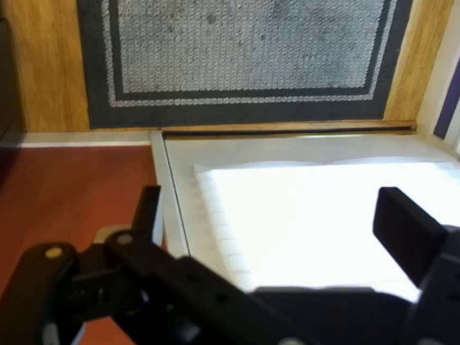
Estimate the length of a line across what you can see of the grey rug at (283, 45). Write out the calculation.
Physical size ≈ 116.1 cm
Opposite edges: (82, 45), (400, 45)
Apparent size = 400 − 82 = 318 px
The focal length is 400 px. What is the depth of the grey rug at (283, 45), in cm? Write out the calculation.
Depth = focal length × physical size ÷ apparent size = 400 × 116.1 ÷ 318 = 146.0 cm
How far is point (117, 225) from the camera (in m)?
1.008
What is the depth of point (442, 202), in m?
1.218
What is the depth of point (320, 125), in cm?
159.7
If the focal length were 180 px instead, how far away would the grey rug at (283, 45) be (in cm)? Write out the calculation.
Depth = focal length × physical size ÷ apparent size = 180 × 116.1 ÷ 318 = 65.7 cm
